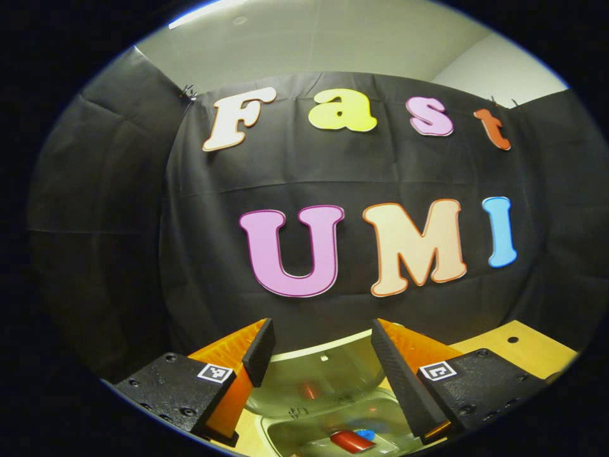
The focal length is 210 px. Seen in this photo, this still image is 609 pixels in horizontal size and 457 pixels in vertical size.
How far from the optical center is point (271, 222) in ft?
1.888

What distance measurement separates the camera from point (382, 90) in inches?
23.68

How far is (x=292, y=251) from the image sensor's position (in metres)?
0.568

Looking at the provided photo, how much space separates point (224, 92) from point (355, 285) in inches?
41.44

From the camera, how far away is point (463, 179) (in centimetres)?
52.6

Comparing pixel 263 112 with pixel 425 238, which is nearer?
pixel 425 238

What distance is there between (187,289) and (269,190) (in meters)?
0.500

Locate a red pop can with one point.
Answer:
[349, 440]

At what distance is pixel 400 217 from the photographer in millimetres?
536

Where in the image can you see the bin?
[286, 438]

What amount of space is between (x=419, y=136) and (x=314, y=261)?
60.1 cm

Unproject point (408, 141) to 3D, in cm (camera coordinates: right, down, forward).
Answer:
(34.3, -33.8, 56.6)

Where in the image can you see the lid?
(318, 374)

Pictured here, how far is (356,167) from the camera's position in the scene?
0.567 metres

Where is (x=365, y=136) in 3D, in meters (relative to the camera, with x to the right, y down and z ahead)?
(0.191, -0.342, 0.580)

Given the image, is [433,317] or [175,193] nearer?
[433,317]

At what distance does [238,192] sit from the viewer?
603 millimetres

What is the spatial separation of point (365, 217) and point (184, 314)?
76.5cm

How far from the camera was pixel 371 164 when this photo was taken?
565 millimetres
